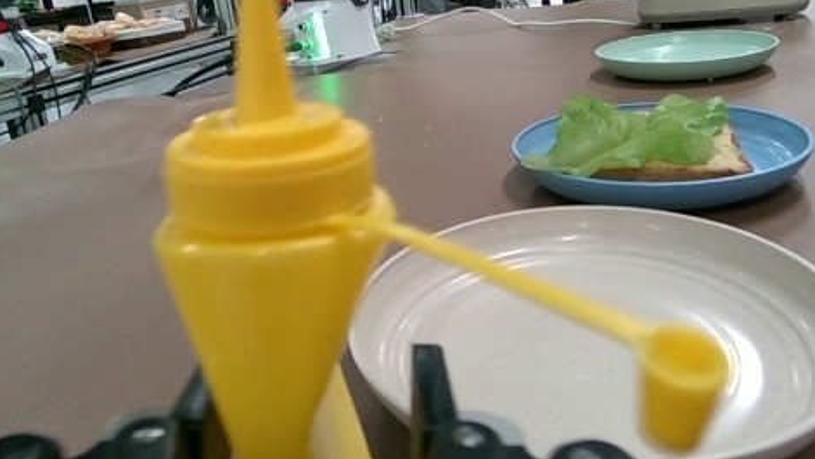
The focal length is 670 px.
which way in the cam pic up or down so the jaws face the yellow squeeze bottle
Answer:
up
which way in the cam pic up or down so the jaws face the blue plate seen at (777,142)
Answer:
up
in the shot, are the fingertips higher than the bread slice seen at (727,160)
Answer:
no
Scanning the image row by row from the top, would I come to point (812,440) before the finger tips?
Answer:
no
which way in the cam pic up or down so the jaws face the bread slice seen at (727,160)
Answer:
up
